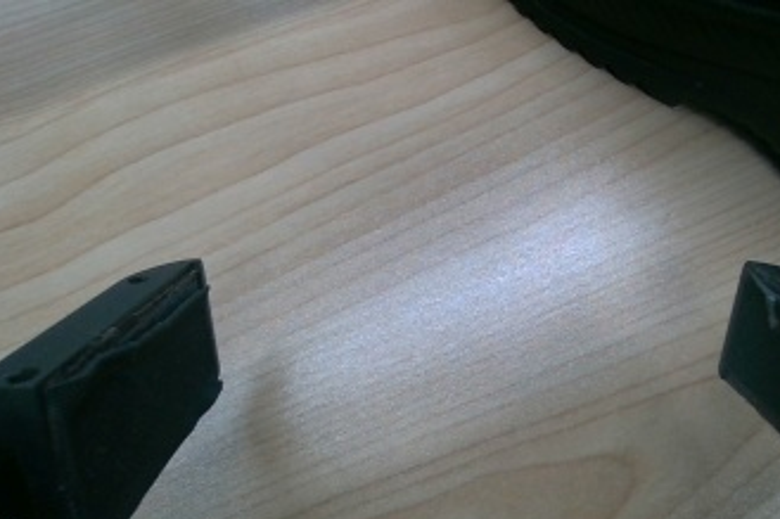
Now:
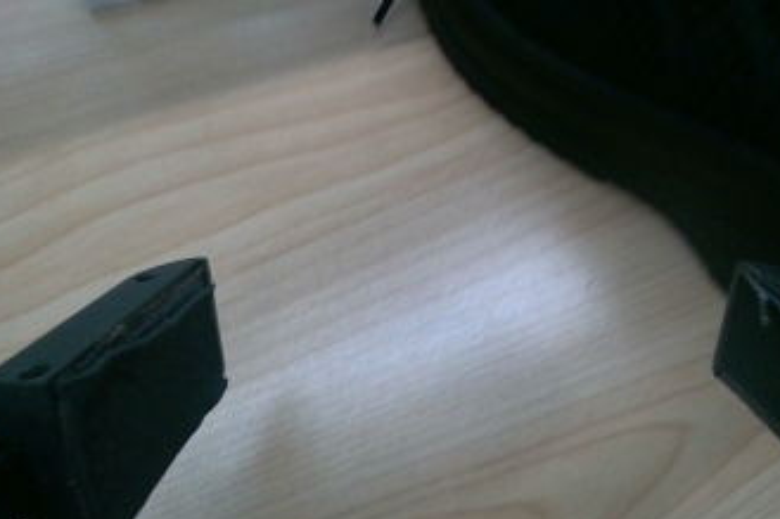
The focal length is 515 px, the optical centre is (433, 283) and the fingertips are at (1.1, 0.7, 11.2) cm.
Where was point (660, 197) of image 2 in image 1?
[743, 117]
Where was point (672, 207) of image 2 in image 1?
[758, 127]
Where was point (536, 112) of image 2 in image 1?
[595, 31]
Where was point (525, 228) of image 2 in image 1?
[590, 159]
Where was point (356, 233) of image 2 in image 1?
[405, 170]
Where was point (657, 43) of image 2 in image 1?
out of view
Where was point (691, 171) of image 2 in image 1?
out of view
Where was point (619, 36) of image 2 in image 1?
out of view
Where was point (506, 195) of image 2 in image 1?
[567, 123]
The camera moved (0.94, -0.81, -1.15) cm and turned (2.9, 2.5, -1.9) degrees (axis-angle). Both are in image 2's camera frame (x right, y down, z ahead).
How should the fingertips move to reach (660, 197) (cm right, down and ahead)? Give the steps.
Match in image 1: (743, 117)
Lens distortion: small
With the camera's turn undone = (743, 117) rotated by (-2.9, -2.5, 1.9) degrees = (714, 159)
Disparity in x = 714 − 660 = 54 px
Pixels from centre = 714 − 433 = 281 px
Depth = (focal length × move right − pixels from centre × move ahead) ÷ disparity = (515 × 0.94 − 281 × (-1.15)) ÷ 54 = (484.1 − (-323.15)) ÷ 54 = 807.25 ÷ 54 = 14.9 cm
Right of the camera = (x − centre x) × depth ÷ focal length = (660 − 433) × 14.9 ÷ 515 = 6.6 cm
Down from the camera = (y − centre y) × depth ÷ focal length = (197 − 283) × 14.9 ÷ 515 = -2.5 cm
Offset = (right, down, depth) − fingertips = (6.6, -2.5, 14.9) − (1.1, 0.7, 11.2) = (5.5, -3.2, 3.7) cm
If I closed now, would that point be between the fingertips? no
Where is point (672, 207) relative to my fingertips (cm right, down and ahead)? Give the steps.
Match in image 1: (758, 127)
Lens distortion: small
With the camera's turn undone = (758, 127) rotated by (-2.9, -2.5, 1.9) degrees = (728, 169)
Disparity in x = 728 − 672 = 56 px
Pixels from centre = 728 − 433 = 295 px
Depth = (focal length × move right − pixels from centre × move ahead) ÷ disparity = (515 × 0.94 − 295 × (-1.15)) ÷ 56 = (484.1 − (-339.25)) ÷ 56 = 823.35 ÷ 56 = 14.7 cm
Right of the camera = (x − centre x) × depth ÷ focal length = (672 − 433) × 14.7 ÷ 515 = 6.8 cm
Down from the camera = (y − centre y) × depth ÷ focal length = (207 − 283) × 14.7 ÷ 515 = -2.2 cm
Offset = (right, down, depth) − fingertips = (6.8, -2.2, 14.7) − (1.1, 0.7, 11.2) = (5.7, -2.9, 3.5) cm
If I closed now, would that point be between the fingertips? no
